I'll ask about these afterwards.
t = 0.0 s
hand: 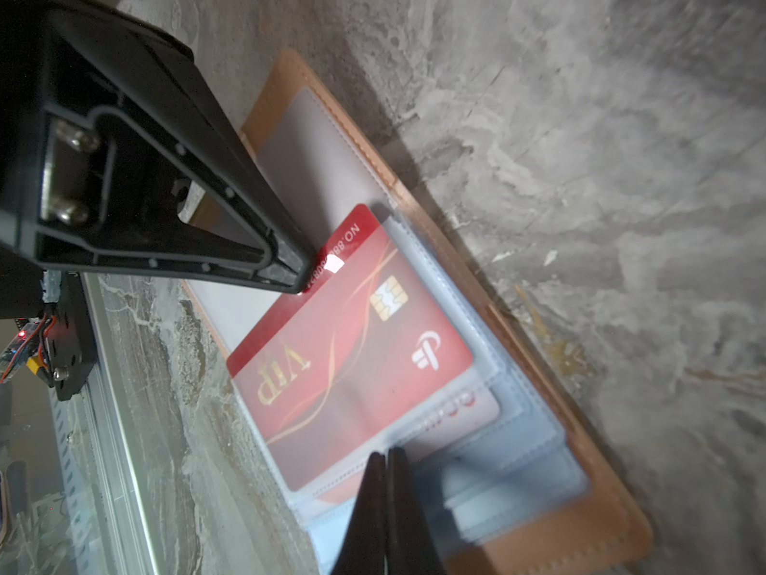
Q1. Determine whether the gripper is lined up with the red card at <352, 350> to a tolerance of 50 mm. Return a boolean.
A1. True

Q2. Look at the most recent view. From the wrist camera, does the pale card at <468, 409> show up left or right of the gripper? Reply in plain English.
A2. Right, as far as I can tell.

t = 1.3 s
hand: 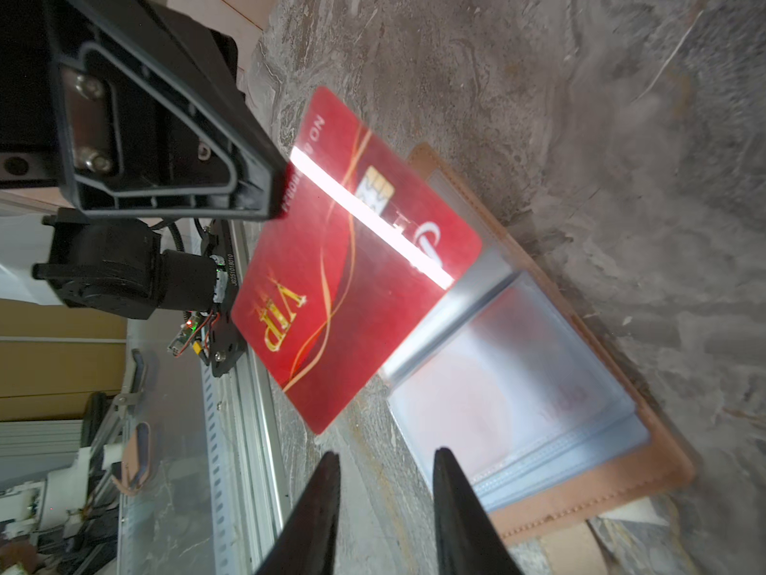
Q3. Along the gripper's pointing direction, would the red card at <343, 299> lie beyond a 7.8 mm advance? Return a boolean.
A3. True

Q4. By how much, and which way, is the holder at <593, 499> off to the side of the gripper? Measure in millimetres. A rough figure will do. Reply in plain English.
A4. That's 76 mm right.

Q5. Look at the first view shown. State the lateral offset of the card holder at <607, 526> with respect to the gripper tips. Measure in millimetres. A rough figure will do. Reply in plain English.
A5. 51 mm right or so.

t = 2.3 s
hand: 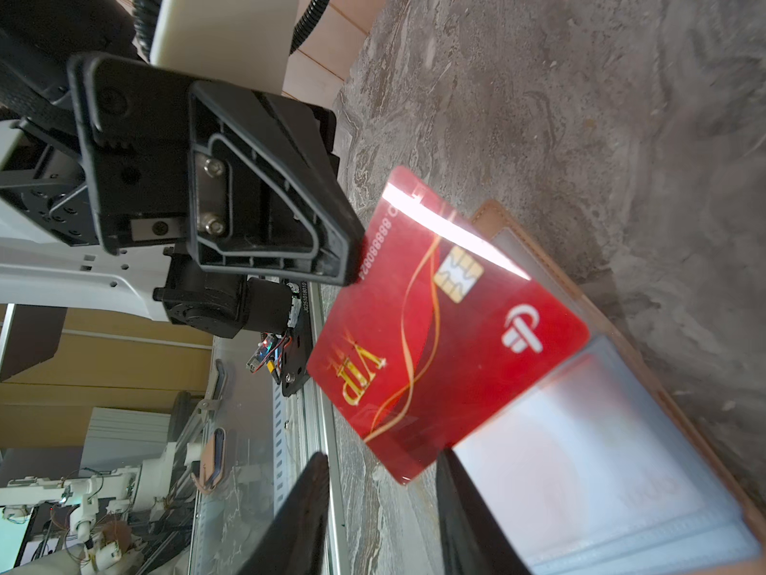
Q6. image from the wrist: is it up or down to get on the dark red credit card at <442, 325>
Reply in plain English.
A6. Up, as the camera sees it.

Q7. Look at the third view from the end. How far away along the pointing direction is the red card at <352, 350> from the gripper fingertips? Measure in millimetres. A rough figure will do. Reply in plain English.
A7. That'd be 17 mm.

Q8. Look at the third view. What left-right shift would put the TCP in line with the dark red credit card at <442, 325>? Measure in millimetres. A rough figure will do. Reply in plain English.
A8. For the dark red credit card at <442, 325>: 17 mm right.

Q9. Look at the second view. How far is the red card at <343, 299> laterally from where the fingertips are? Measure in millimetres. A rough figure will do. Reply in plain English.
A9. Probably 10 mm left.

